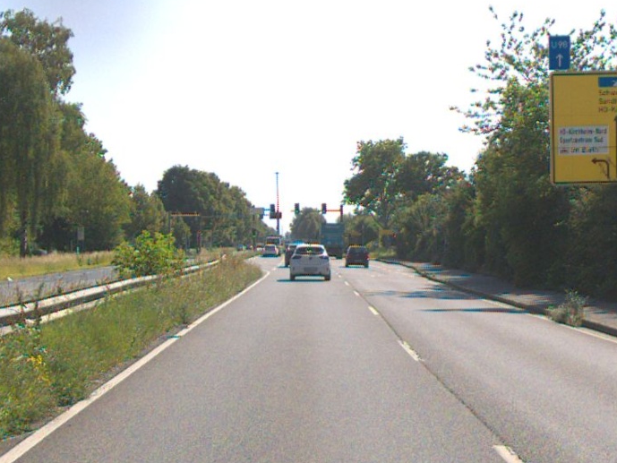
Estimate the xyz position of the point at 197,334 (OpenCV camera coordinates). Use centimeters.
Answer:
(-188, 166, 2449)

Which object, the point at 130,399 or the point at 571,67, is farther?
the point at 571,67

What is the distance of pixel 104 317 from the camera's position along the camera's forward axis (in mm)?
20147

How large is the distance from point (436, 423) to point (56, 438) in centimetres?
327

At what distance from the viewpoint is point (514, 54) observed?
174 feet

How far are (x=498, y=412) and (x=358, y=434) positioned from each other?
2.09m

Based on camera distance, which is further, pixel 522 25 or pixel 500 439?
pixel 522 25

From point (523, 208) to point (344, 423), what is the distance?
126ft

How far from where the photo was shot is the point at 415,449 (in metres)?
10.9

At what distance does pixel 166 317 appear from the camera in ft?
78.4

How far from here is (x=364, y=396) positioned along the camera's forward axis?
47.8 feet

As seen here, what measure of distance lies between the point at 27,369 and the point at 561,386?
240 inches

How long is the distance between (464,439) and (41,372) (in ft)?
12.3

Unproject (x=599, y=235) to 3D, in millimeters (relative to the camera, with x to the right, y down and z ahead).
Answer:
(7715, 108, 38185)

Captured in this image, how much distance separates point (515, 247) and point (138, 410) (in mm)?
38678

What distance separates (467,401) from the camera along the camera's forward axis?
14141 mm

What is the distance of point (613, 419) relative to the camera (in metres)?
13.0

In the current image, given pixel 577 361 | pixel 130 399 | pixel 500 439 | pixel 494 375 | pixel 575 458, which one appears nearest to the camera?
pixel 575 458

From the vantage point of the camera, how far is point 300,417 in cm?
1272

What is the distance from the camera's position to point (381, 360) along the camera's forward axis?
18.8 metres

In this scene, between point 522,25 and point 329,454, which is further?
point 522,25

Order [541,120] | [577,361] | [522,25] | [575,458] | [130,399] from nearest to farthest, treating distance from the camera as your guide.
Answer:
[575,458], [130,399], [577,361], [541,120], [522,25]

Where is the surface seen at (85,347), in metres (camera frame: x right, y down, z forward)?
(-2.46, 1.22, 15.97)
